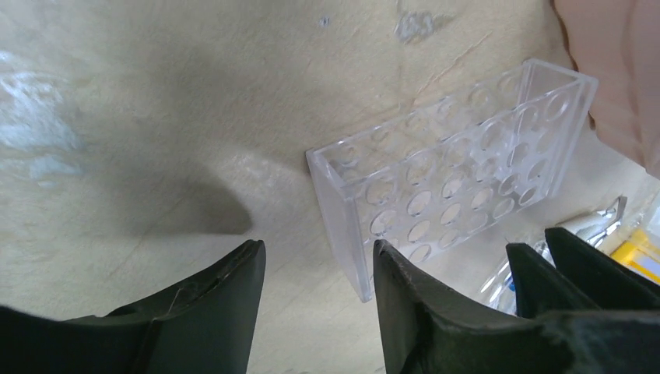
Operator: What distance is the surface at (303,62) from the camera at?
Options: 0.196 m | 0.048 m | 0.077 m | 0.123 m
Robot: 0.123 m
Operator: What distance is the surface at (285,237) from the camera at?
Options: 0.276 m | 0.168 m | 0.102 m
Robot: 0.168 m
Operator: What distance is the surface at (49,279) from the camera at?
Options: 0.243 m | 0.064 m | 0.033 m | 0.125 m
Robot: 0.125 m
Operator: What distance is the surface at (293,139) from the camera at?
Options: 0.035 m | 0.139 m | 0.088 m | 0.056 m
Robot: 0.139 m
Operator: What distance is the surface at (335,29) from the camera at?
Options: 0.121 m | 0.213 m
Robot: 0.121 m
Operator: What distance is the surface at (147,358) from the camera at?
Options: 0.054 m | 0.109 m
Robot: 0.054 m
